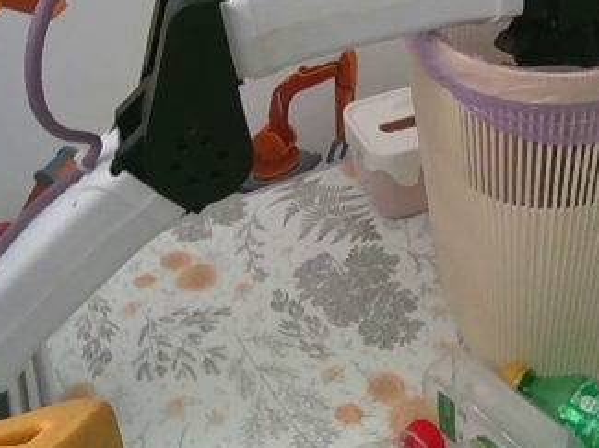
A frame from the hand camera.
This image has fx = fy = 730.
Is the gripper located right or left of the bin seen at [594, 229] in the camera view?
Left.
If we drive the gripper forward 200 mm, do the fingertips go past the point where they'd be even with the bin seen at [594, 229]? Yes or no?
No.
